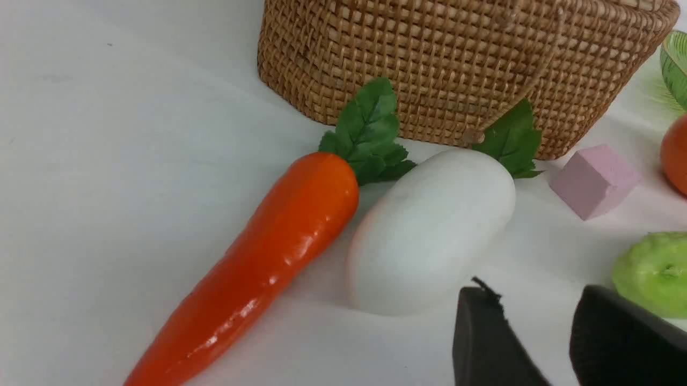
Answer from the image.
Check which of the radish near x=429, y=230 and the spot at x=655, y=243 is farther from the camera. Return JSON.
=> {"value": "spot at x=655, y=243"}
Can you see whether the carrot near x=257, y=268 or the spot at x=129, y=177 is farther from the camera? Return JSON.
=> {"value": "spot at x=129, y=177"}
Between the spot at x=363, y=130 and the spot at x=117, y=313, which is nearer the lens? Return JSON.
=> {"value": "spot at x=117, y=313"}
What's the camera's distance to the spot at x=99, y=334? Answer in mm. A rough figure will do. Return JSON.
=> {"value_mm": 186}
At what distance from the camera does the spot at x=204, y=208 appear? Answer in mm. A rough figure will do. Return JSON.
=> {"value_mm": 244}
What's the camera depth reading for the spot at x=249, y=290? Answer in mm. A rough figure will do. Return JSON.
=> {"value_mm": 191}
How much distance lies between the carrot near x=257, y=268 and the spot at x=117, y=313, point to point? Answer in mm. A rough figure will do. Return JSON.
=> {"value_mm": 58}
